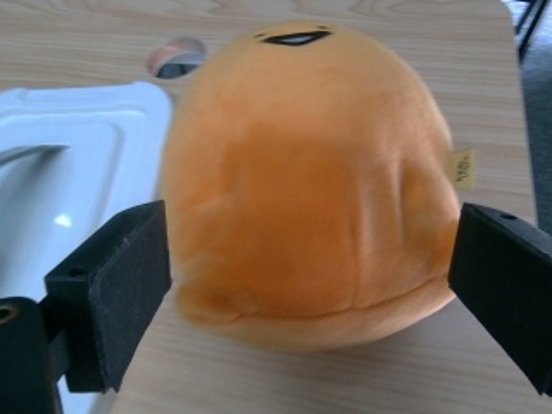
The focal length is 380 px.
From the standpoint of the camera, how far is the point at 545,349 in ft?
0.23

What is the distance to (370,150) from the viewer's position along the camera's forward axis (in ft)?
0.39

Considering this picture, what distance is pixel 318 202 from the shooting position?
4.51 inches

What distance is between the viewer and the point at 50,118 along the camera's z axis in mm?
274

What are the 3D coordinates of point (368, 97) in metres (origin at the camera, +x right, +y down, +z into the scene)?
(0.031, -0.037, 0.127)

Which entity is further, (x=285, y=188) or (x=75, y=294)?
(x=285, y=188)

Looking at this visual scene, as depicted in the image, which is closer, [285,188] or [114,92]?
[285,188]

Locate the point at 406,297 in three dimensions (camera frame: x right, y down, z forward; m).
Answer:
(0.042, 0.030, 0.123)

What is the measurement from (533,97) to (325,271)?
1.13m

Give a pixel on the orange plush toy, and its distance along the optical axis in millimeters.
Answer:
(313,173), 116 millimeters

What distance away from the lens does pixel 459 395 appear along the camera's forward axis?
0.548ft

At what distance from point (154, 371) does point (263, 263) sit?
0.366 feet

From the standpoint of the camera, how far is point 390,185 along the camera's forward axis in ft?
0.40

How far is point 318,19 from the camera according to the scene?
0.30m

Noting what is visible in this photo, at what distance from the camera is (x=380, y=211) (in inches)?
4.66

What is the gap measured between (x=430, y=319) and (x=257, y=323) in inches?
4.15

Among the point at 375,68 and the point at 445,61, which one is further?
the point at 445,61
